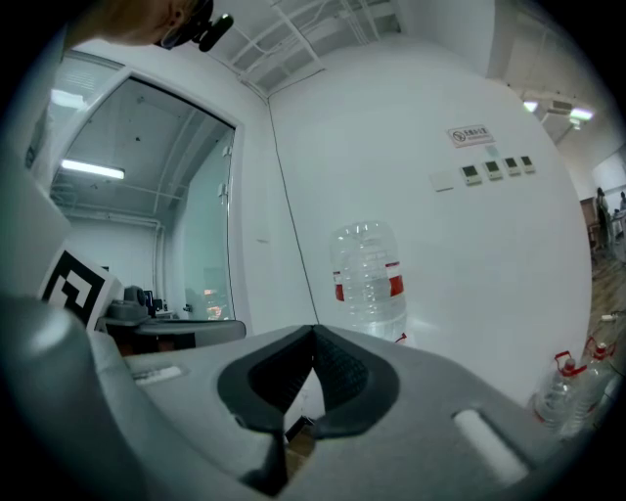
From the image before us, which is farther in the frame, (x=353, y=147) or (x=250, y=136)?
(x=250, y=136)

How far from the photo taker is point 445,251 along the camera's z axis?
50.7 cm

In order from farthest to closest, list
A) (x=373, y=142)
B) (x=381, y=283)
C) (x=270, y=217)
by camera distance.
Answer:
(x=270, y=217) > (x=373, y=142) > (x=381, y=283)

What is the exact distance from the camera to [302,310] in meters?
0.821

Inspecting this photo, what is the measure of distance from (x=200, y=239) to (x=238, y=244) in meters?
0.506

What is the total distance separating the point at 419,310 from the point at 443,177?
0.617m

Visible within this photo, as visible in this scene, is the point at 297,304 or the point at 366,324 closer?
the point at 366,324

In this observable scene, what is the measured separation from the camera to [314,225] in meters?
0.823

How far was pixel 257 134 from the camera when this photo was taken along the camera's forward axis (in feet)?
3.484

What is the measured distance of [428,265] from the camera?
0.540m

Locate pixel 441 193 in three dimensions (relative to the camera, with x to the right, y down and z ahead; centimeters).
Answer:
(57.4, -25.6, 51.7)

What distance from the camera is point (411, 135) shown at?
1.886ft

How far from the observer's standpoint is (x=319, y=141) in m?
0.848

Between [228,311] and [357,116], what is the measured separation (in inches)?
55.24

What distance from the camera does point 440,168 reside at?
513 mm

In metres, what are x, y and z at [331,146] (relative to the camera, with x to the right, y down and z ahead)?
(0.106, -0.644, 0.802)

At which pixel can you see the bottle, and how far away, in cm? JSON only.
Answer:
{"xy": [369, 275], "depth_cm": 44.1}

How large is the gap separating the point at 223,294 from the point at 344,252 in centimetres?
71.8
